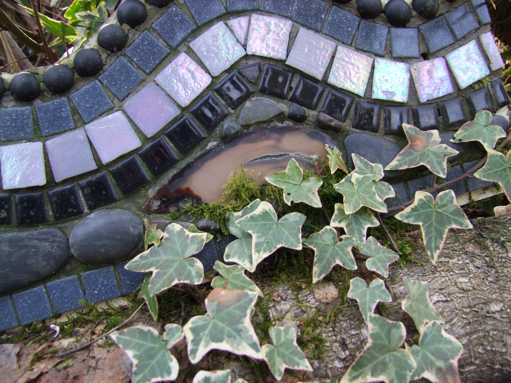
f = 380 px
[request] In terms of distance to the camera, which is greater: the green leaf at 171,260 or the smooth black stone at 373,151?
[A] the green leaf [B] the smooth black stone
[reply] B
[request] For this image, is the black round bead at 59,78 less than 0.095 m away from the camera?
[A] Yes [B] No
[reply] B
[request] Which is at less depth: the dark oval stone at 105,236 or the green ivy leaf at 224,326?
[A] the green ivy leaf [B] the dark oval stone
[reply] A
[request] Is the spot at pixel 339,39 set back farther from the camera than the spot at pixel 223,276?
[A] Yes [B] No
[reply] A
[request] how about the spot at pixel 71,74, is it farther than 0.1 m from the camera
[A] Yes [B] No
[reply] A
